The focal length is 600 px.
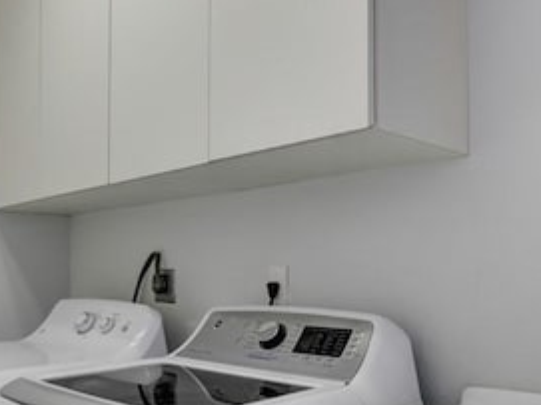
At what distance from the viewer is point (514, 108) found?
1376 mm

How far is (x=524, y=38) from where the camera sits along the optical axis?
1.39 metres

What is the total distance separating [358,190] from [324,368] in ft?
1.61

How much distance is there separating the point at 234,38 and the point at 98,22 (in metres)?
0.61

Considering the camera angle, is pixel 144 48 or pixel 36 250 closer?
pixel 144 48

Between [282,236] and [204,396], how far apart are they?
67 cm

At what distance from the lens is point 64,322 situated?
6.71 feet

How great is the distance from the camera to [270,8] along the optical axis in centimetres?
131

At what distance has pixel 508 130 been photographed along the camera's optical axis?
4.51 feet

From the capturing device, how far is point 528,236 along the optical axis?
1.31 meters

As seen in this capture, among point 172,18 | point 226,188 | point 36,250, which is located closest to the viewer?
point 172,18

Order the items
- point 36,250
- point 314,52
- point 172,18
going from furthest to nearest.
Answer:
1. point 36,250
2. point 172,18
3. point 314,52

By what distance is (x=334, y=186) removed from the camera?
1632mm

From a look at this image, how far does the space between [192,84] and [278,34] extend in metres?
0.27

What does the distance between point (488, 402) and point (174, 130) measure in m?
0.95

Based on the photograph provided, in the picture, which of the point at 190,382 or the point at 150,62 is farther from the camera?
the point at 150,62

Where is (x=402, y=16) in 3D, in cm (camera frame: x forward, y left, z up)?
(124, -25, 35)

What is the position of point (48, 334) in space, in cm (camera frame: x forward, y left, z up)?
(203, 78, -47)

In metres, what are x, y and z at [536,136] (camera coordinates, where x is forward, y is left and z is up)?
(1.33, -0.55, 0.13)

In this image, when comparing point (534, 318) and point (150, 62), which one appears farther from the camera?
point (150, 62)

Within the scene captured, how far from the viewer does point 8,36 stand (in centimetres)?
224

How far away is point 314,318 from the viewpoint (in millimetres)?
1455

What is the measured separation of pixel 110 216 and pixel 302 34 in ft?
4.43
